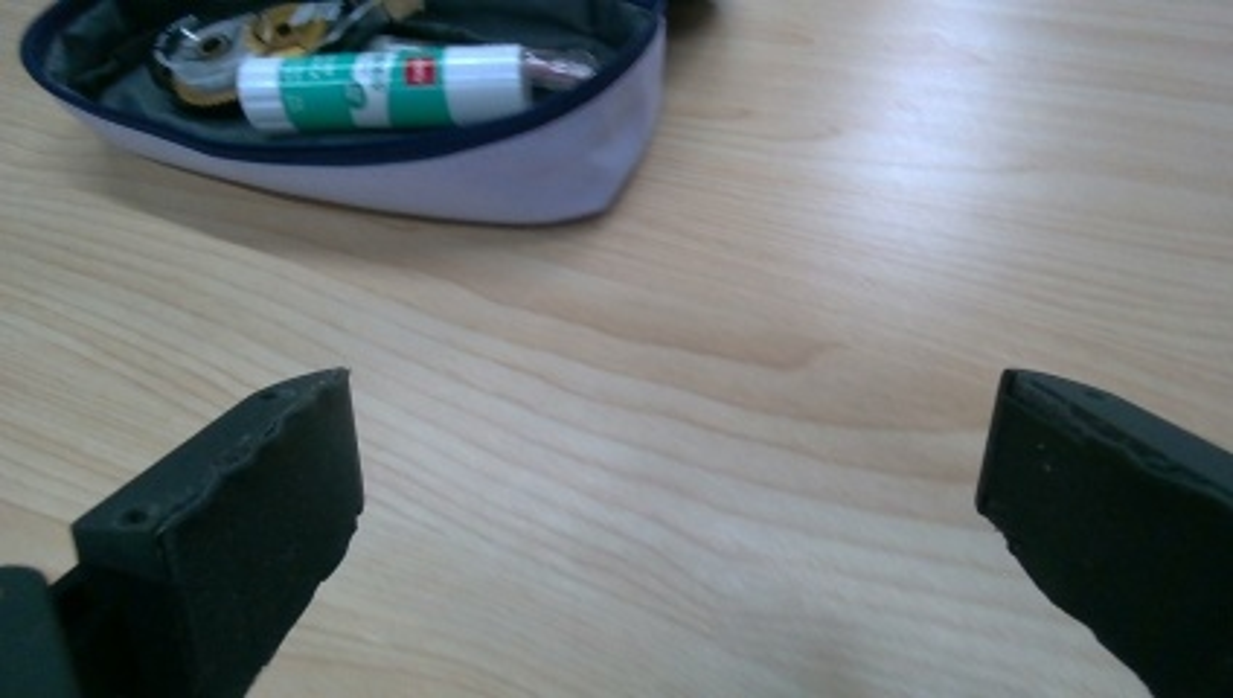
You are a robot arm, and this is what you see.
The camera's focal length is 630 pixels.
Input: Measure the smooth green-and-white cylindrical plastic tube for me, longest side. (Unit: m)
Output: 0.101 m
Input: Give me the width of the smooth green-and-white cylindrical plastic tube, please. (Unit: m)
Output: 0.023 m
Input: Tell me how far into the scene the pouch sits, measured from the camera. (Unit: m)
Output: 0.185 m
